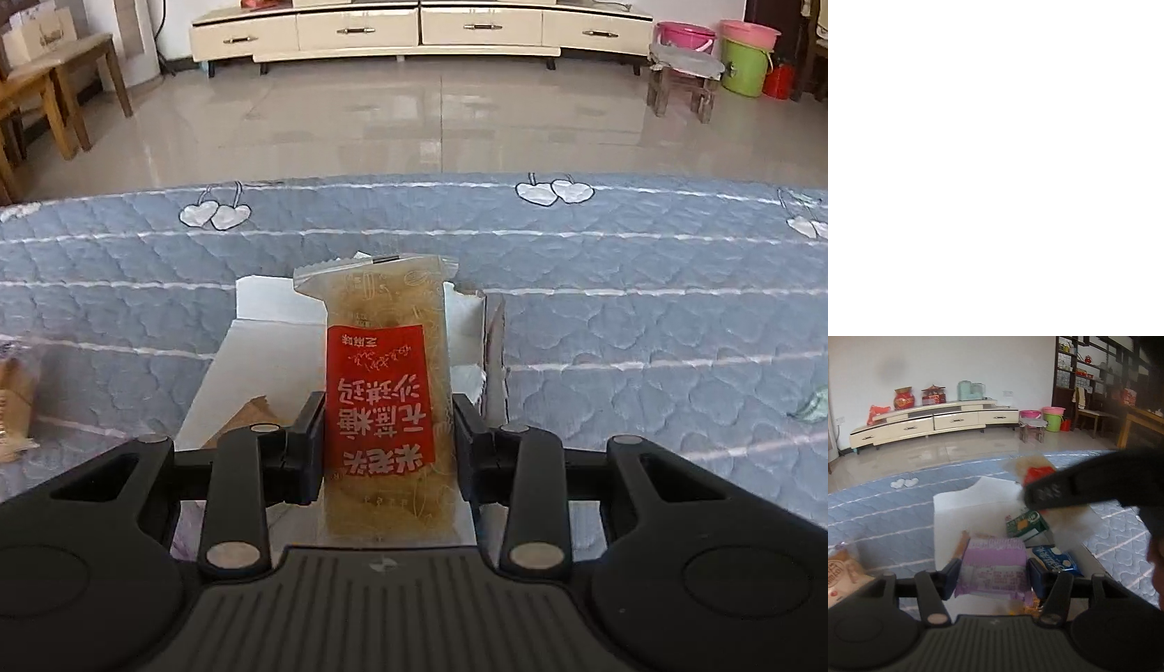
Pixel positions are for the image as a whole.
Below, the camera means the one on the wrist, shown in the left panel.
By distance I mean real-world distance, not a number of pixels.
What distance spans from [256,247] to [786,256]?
1.434 ft

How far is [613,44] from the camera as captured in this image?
1.996 meters

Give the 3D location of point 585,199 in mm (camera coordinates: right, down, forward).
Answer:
(145, -112, 415)

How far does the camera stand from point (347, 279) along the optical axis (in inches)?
5.73

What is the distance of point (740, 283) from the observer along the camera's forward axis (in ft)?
1.104

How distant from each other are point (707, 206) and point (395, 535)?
42.3cm

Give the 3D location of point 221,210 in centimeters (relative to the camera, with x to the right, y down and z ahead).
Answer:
(-16.4, -10.5, 42.0)

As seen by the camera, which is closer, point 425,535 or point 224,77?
point 425,535

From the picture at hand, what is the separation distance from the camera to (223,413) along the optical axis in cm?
27.4

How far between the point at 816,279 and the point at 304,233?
0.425m

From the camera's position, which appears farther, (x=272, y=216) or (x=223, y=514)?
(x=272, y=216)

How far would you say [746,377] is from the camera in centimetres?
27.7

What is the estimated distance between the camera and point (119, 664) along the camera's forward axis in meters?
0.040

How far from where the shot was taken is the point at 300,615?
0.052 meters

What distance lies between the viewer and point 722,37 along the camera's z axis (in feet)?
6.443

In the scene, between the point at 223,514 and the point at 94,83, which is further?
the point at 94,83

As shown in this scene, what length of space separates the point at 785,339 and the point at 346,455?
1.064 ft
